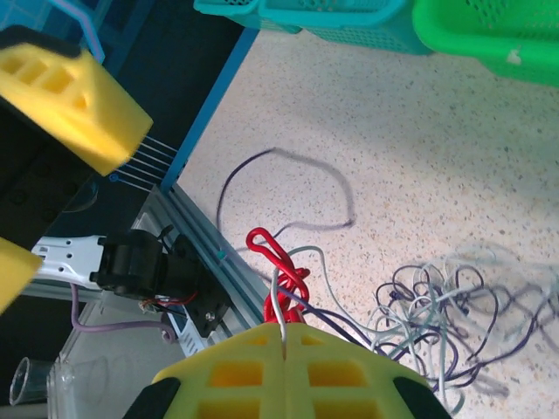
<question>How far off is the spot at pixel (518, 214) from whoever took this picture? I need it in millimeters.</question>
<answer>approximately 272 millimeters</answer>
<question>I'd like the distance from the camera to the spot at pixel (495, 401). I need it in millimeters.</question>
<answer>approximately 245 millimeters</answer>
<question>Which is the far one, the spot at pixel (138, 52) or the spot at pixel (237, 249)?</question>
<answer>the spot at pixel (138, 52)</answer>
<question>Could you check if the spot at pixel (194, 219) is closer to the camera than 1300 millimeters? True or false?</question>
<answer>true</answer>
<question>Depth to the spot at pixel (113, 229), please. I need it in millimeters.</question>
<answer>approximately 764 millimeters</answer>
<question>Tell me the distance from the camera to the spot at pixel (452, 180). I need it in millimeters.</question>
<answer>approximately 317 millimeters</answer>
